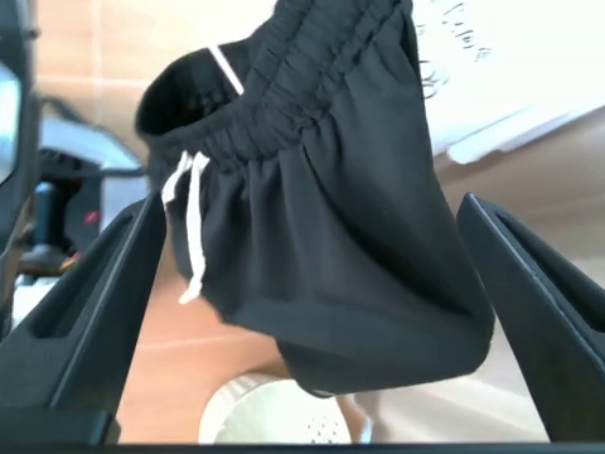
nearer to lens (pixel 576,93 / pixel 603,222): pixel 576,93
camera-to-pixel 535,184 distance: 792 millimetres
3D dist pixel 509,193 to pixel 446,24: 398 millimetres
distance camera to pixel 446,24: 610 millimetres
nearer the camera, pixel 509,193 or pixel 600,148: pixel 600,148
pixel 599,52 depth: 532 millimetres
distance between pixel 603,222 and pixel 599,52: 276 millimetres
